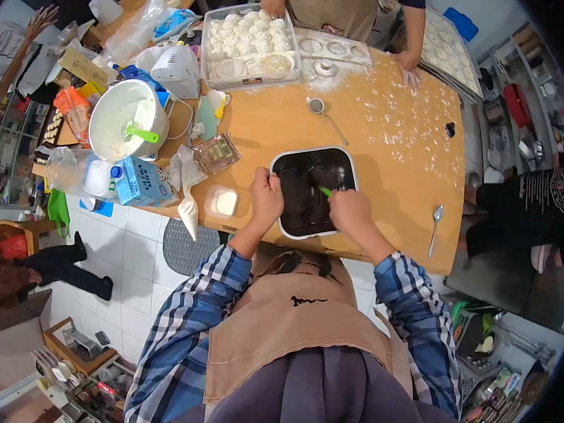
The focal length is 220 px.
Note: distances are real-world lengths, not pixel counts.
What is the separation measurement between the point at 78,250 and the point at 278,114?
1.875 meters

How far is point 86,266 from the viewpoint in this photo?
1.151 meters

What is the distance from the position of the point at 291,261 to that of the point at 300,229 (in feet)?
0.443

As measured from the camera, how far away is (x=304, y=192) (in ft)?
1.863

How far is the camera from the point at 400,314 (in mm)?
292

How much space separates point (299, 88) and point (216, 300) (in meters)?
0.575

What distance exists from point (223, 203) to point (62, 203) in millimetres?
1808

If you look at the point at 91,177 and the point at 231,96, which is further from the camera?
the point at 231,96

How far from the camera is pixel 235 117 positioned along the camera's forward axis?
0.552 metres

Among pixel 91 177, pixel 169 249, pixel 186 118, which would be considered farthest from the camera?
pixel 169 249

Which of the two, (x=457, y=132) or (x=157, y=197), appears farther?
(x=457, y=132)

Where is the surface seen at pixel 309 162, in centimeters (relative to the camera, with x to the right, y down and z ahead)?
(7.7, -13.2, 57.2)

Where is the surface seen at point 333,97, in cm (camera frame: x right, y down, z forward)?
(15.6, -32.8, 55.6)

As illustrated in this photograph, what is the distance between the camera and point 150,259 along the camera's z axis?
124.1cm

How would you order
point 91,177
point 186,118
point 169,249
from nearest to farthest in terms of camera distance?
point 91,177 → point 186,118 → point 169,249

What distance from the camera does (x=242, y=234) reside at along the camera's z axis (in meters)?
0.384

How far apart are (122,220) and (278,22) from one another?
1.496 metres

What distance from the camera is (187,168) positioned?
51.4 centimetres

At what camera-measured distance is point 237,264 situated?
360 mm

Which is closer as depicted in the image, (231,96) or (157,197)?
(157,197)

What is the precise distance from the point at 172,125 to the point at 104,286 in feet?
4.656

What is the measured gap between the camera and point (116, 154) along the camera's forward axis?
1.432ft

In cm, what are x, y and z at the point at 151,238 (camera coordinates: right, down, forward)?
(-85.5, 17.6, 123.7)
